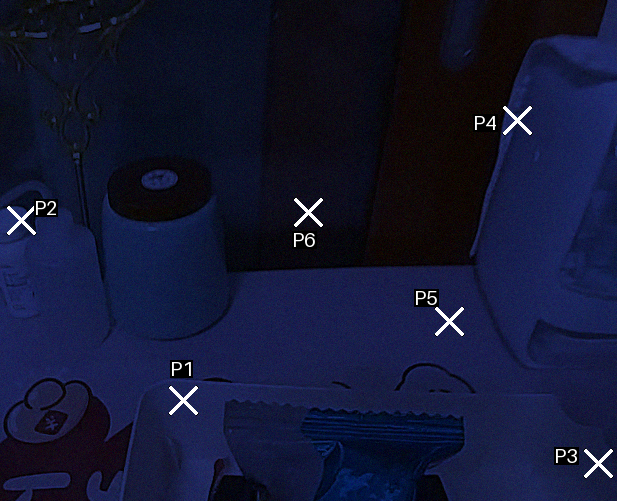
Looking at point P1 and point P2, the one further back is point P2.
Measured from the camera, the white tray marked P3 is 0.350 m away.
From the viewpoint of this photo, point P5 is 0.566 m away.
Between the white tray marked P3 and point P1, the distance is 0.292 m.
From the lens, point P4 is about 0.495 m away.
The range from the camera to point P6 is 0.629 m.
